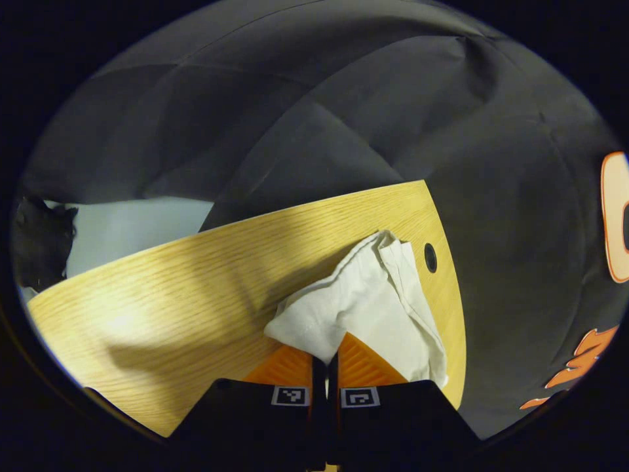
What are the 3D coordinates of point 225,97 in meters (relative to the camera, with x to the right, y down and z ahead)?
(-0.188, -0.321, 0.310)

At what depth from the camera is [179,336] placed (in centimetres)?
8.1

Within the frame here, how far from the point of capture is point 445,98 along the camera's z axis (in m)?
0.17

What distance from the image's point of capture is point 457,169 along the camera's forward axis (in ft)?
0.68

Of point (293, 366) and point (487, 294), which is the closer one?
point (293, 366)

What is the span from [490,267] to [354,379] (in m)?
0.26

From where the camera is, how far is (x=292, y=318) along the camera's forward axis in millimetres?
103

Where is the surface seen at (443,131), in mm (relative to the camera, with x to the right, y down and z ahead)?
(161, -153, 197)

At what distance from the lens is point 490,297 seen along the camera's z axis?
8.22 inches

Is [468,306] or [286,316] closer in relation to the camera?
[286,316]

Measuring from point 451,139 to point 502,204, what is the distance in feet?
0.37

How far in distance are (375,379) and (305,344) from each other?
0.140ft

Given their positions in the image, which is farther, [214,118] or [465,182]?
[214,118]

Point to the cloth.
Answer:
(366, 301)

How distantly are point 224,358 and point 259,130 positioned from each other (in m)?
0.42

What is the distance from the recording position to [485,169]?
17.9 cm

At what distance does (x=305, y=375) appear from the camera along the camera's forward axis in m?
0.08

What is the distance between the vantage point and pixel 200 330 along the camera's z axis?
8.9 centimetres
